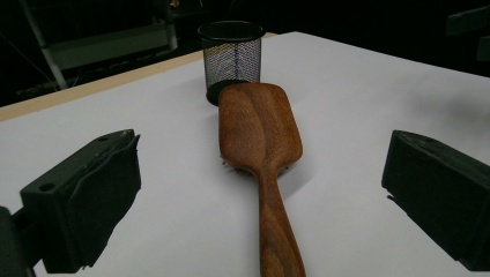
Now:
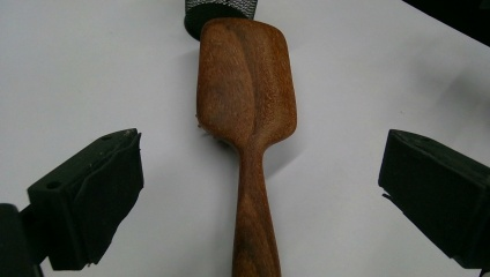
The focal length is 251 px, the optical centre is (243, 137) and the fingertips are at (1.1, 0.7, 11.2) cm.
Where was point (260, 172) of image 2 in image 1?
[275, 186]
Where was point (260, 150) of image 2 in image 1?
[273, 170]
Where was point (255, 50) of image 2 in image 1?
[261, 101]
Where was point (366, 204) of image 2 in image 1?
[378, 213]
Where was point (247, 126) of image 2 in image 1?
[260, 153]
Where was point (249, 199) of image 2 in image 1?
[268, 207]
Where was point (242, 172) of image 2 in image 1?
[260, 189]
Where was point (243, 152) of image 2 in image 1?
[259, 174]
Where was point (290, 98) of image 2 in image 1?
[294, 131]
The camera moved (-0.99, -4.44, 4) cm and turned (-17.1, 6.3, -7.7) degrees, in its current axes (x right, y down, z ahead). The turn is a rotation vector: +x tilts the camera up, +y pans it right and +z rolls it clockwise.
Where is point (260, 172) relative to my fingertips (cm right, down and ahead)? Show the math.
Same point in image 1: (275, 186)
Lens distortion: small
Corrected for the turn = (275, 186) rotated by (17.1, -6.3, 7.7) degrees = (245, 112)
Parallax in y = 112 - 172 = -60 px
Pixels from centre = 112 - 137 = -25 px
Depth = (focal length × move down - pixels from centre × move ahead) / parallax = (251 × (-4.44) - (-25) × 4) / (-60) = (-1114.44 - (-100)) / (-60) = -1014.44 / (-60) = 16.9 cm
Right of the camera = (x - centre x) × depth / focal length = (260 - 243) × 16.9 / 251 = 1.1 cm
Down from the camera = (y - centre y) × depth / focal length = (172 - 137) × 16.9 / 251 = 2.4 cm
From the fingertips = (right, down, depth) - fingertips = (1.1, 2.4, 16.9) - (1.1, 0.7, 11.2) = (0.0, 1.7, 5.7) cm
Between the fingers? no
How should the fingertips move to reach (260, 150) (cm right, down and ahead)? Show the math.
Same point in image 1: (273, 170)
Lens distortion: small
Corrected for the turn = (273, 170) rotated by (17.1, -6.3, 7.7) degrees = (246, 97)
Parallax in y = 97 - 150 = -53 px
Pixels from centre = 97 - 137 = -40 px
Depth = (focal length × move down - pixels from centre × move ahead) / parallax = (251 × (-4.44) - (-40) × 4) / (-53) = (-1114.44 - (-160)) / (-53) = -954.44 / (-53) = 18.0 cm
Right of the camera = (x - centre x) × depth / focal length = (260 - 243) × 18.0 / 251 = 1.2 cm
Down from the camera = (y - centre y) × depth / focal length = (150 - 137) × 18.0 / 251 = 0.9 cm
From the fingertips = (right, down, depth) - fingertips = (1.2, 0.9, 18.0) - (1.1, 0.7, 11.2) = (0.1, 0.2, 6.8) cm
Between the fingers? no
